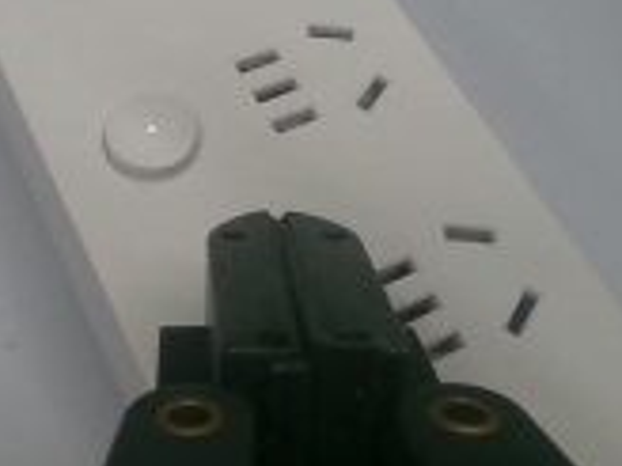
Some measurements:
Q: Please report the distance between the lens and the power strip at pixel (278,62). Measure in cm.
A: 13.6 centimeters.
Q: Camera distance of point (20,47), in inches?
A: 5.1 inches.
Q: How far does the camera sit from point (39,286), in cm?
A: 14.5 centimeters.
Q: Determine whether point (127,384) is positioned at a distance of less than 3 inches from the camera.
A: No.
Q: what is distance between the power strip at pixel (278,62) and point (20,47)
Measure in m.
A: 0.042 meters.
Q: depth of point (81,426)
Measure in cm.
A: 13.5 centimeters.
